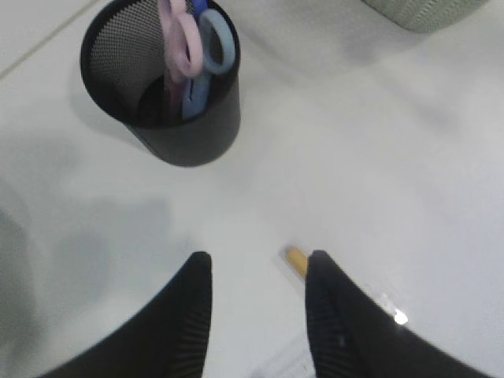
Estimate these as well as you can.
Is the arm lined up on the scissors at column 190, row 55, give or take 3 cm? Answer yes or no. No
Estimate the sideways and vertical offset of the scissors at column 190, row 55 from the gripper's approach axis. Shift 1.4 in to the left and 2.3 in up.
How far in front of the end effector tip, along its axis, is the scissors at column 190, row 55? That'd be 4.4 in.
